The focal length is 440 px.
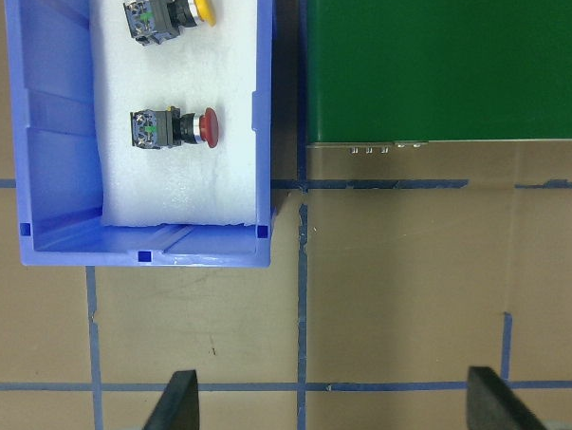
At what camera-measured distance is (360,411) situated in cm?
51.9

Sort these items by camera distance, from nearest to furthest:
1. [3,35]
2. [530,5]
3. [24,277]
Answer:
[530,5] < [3,35] < [24,277]

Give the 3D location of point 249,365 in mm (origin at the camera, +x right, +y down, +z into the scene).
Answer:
(-42, 176, 512)

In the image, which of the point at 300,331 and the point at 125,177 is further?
the point at 300,331

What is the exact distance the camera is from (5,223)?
493mm

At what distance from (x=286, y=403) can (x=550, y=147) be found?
0.419m

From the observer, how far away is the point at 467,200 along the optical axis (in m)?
0.484

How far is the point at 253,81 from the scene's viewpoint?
17.24 inches

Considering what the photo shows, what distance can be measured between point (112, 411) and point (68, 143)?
320 mm

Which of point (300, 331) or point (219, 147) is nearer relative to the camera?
point (219, 147)

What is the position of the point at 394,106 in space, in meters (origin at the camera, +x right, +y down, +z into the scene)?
(0.100, -0.100, 0.403)

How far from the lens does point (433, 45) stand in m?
0.397

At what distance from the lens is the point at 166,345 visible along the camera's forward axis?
0.510 m

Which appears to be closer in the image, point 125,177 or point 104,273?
point 125,177

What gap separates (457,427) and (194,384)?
48.9cm

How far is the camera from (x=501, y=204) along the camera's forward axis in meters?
0.484

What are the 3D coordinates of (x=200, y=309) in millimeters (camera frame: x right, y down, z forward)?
(-98, 109, 504)

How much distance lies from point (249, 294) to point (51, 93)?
0.279 m

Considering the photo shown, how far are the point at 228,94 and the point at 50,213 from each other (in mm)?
196

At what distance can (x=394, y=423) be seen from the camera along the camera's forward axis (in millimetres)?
520

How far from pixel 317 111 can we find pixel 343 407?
34.6cm

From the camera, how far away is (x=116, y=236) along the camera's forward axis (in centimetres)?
41.3

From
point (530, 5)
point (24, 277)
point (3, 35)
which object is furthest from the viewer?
point (24, 277)
